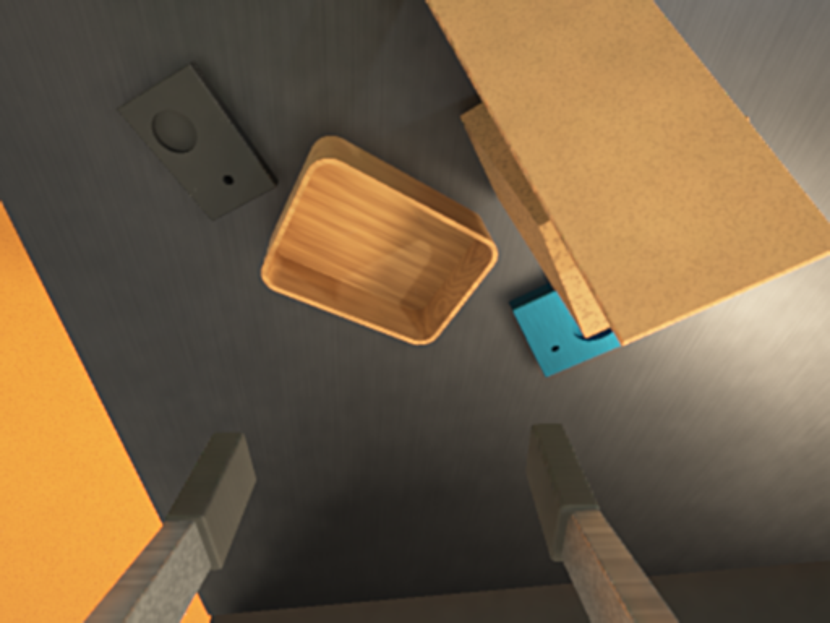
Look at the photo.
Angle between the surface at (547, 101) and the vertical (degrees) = 36
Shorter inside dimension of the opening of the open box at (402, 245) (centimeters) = 7
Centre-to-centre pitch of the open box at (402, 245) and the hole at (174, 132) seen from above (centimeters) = 11
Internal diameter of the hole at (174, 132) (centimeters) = 2
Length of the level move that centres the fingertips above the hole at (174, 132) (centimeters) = 10
